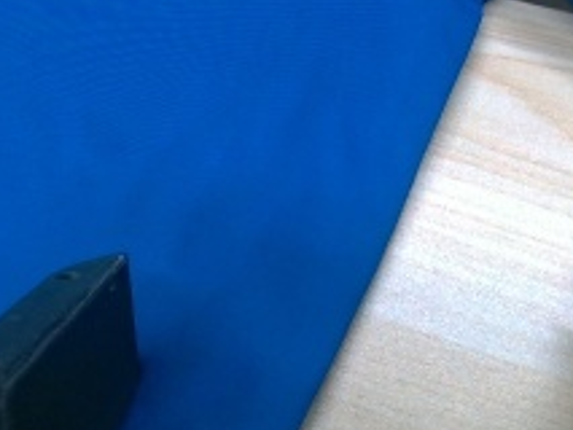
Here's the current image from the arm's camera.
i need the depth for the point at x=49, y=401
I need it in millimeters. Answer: 65 mm
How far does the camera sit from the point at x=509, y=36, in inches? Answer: 5.6 in
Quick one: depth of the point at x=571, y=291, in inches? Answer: 4.2 in
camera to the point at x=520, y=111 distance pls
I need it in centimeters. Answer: 12.9 cm
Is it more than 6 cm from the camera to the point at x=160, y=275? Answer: yes
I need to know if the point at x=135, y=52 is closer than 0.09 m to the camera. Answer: no
